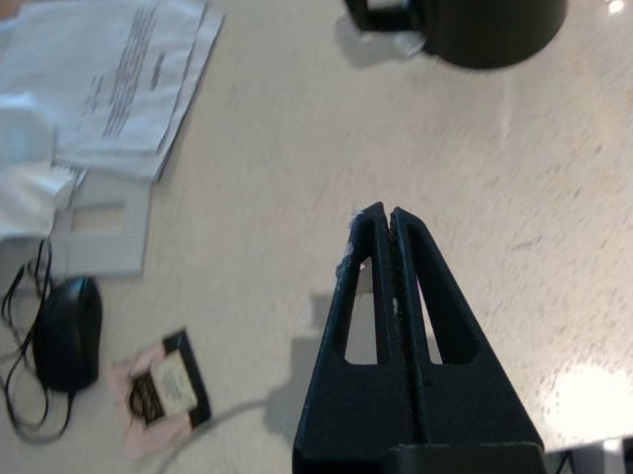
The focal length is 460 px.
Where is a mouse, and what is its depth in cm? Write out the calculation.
Pixel: (69, 333)
Edges: (61, 392), (70, 279)
Span in pixels = √((70 − 61)² + (392 − 279)²) = 113 px
True span ≈ 11.7 cm
Depth = focal length × true span ÷ span in pixels = 460 × 11.7 ÷ 113 = 47.6 cm
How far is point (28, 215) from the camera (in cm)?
53.8
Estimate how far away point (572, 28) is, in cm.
40.6
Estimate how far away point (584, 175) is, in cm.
37.5
